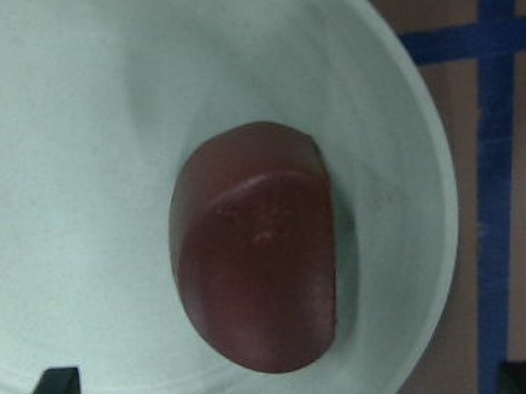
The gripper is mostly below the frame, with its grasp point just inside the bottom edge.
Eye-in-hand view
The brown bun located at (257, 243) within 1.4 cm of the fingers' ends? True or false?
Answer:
False
